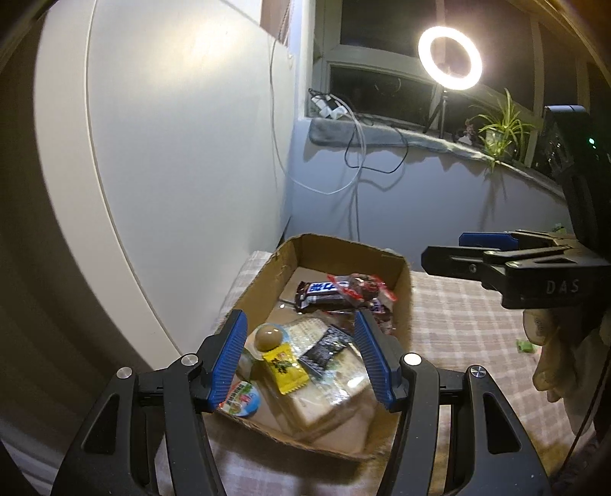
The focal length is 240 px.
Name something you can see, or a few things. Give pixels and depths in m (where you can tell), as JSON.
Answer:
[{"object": "red-edged clear packet", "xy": [363, 288]}, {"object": "round red-and-blue lidded cup", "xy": [241, 399], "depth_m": 0.178}, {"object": "wrapped sandwich", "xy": [328, 385], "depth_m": 0.180}, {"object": "dark chocolate bar", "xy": [323, 292], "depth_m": 0.286}, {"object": "cardboard box", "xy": [405, 290], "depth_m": 0.267}, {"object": "checked cloth", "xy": [458, 328], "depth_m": 0.270}]

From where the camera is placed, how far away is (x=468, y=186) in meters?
0.61

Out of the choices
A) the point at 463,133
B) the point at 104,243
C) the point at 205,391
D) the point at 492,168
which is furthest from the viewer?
the point at 463,133

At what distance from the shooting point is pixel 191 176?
8.02 inches

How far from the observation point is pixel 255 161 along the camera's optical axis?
376 mm

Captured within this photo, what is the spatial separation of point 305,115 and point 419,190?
44.0 cm

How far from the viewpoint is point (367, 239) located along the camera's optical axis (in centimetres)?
78.8

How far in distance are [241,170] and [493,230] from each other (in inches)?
34.94

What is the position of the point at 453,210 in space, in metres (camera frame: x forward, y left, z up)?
(0.669, -0.518, 0.143)

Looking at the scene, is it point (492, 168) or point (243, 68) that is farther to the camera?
point (492, 168)

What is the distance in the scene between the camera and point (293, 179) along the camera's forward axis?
72.2cm

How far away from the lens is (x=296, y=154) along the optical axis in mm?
670

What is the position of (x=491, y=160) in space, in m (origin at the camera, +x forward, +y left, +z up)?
(0.519, -0.605, 0.292)

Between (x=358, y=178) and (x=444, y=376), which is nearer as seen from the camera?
(x=444, y=376)

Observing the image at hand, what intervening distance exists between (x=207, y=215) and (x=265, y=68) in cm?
29.1

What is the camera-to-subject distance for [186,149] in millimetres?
184

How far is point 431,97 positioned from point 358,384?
5.074 ft

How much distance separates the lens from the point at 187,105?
16.5 centimetres
